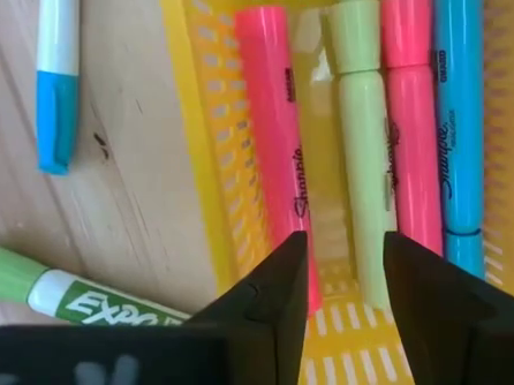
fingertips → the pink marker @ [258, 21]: 7.7 cm
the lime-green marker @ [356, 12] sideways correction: Right 0.5 cm
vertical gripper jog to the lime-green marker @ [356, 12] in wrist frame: Up 6.4 cm
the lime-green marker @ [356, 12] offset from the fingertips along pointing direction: 3.8 cm
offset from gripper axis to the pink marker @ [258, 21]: Left 2.7 cm and up 6.1 cm
